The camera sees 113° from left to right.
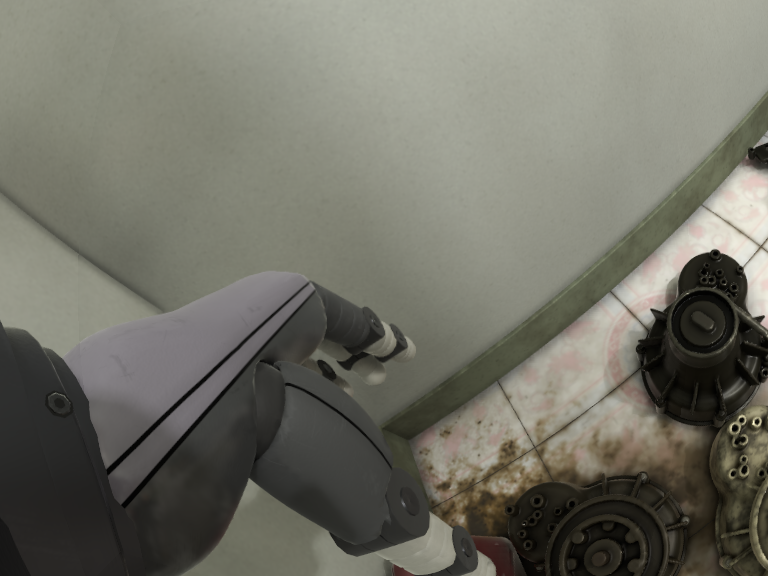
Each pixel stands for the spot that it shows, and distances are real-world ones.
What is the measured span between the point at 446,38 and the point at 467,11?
44 millimetres

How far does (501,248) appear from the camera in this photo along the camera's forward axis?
0.58m

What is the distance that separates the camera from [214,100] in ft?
1.19

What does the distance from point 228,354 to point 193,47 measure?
404 millimetres

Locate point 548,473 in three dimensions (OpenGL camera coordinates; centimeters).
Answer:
(29.0, -32.7, -59.2)

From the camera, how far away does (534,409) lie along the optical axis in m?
0.68

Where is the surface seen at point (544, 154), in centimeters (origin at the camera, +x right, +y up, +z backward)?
(22.7, 18.8, -49.7)

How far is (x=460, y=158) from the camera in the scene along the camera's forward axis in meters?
0.47

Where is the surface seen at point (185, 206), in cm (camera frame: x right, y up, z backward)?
(-24.0, 9.8, -42.2)

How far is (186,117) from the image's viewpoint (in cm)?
36.3

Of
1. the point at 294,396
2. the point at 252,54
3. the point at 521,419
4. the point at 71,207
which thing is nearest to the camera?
the point at 294,396

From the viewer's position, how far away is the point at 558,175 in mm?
522

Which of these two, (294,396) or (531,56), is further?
(531,56)

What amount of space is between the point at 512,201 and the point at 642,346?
33.6 cm

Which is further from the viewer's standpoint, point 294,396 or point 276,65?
point 276,65

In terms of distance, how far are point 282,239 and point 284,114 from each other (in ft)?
0.52

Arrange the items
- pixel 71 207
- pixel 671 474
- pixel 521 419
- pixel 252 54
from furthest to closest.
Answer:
1. pixel 521 419
2. pixel 671 474
3. pixel 71 207
4. pixel 252 54

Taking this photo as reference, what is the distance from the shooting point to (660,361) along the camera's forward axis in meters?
0.50

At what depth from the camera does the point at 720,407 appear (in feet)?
1.34

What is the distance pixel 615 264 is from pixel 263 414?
753mm

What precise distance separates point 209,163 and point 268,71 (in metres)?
0.12

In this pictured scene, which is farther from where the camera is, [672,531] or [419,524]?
[672,531]

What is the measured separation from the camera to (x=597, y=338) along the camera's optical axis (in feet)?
2.20
